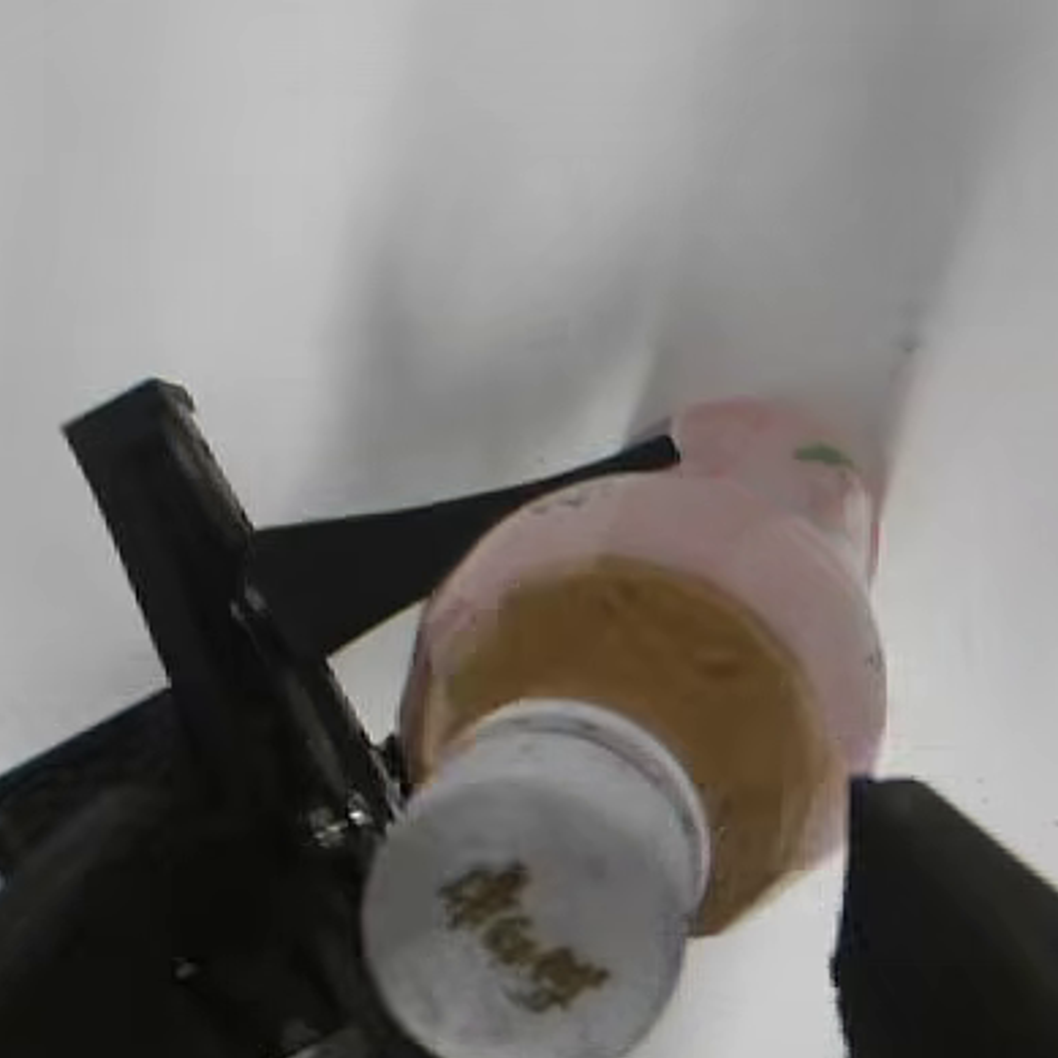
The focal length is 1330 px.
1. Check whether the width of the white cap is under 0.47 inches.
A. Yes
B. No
B
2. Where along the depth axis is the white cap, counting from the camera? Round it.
5 inches.
